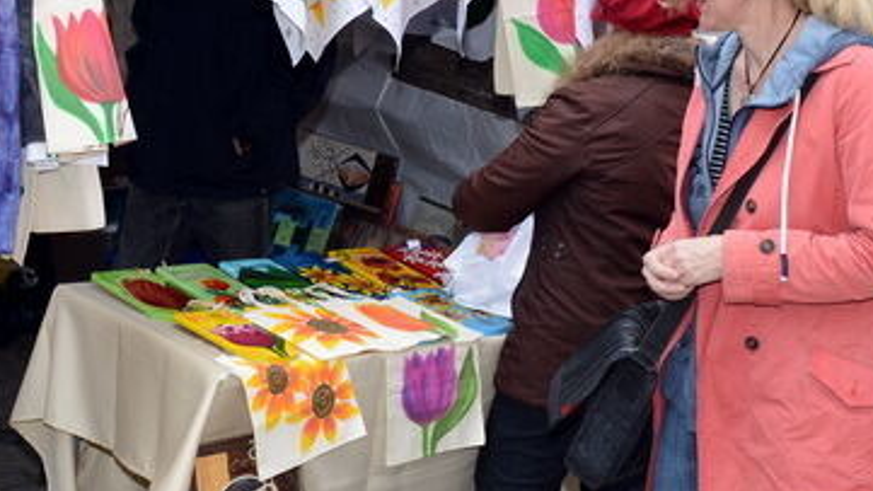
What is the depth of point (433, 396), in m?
4.004
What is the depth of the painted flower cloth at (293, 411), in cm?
371.3
